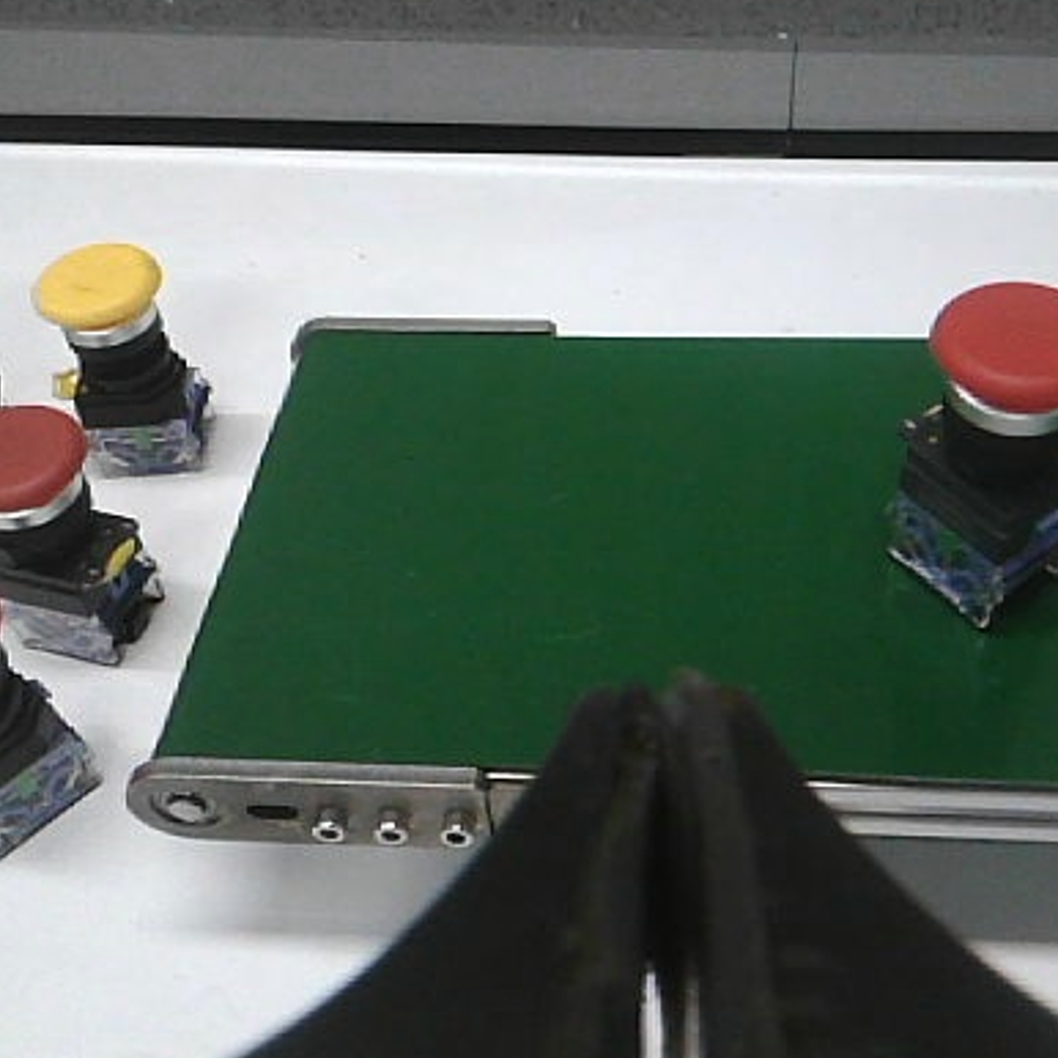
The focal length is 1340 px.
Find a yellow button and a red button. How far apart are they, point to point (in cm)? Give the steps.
Yellow button: pixel (97, 289), depth ≈ 41.1 cm
Red button: pixel (1029, 349), depth ≈ 28.3 cm
Offset in the image plane ≈ 25.0 cm
Depth offset = 41.1 − 28.3 = 12.8 cm
Total distance = √(offset in the image plane² + depth offset²) = √(25.0² + 12.8²) = 28.1 cm
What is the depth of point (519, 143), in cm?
59.6
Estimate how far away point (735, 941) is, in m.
0.07
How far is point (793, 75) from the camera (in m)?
0.56
